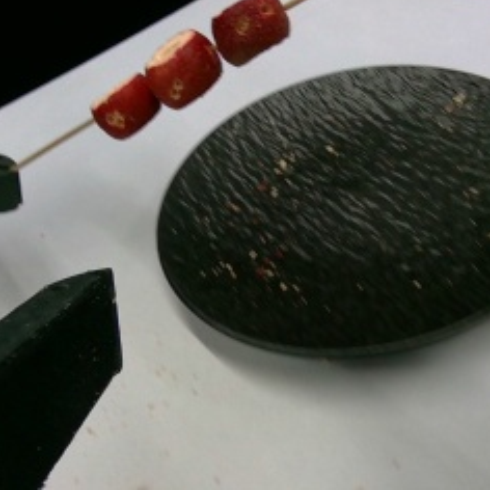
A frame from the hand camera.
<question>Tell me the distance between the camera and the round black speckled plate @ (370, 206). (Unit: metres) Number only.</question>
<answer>0.232</answer>
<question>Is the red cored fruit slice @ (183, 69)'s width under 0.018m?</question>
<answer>no</answer>
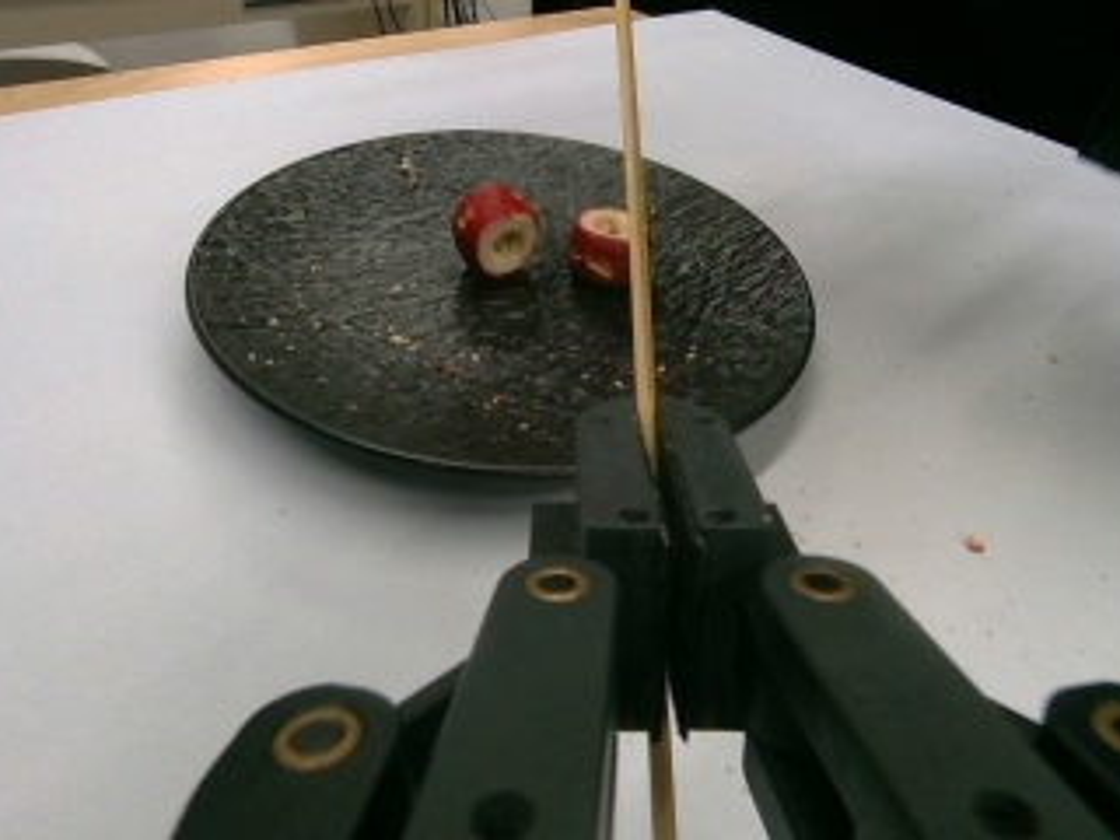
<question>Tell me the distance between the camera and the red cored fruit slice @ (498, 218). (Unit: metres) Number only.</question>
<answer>0.256</answer>
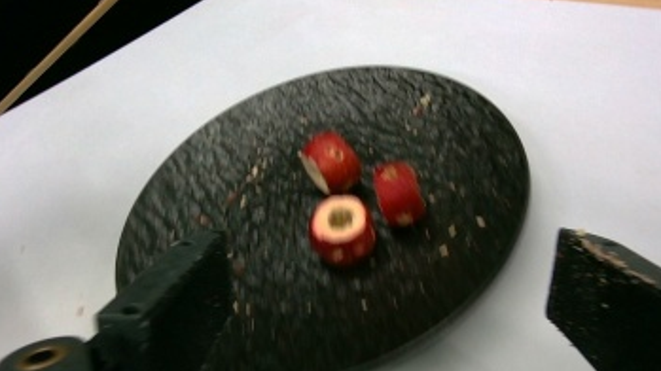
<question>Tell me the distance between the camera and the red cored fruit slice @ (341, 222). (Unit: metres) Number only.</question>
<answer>0.182</answer>
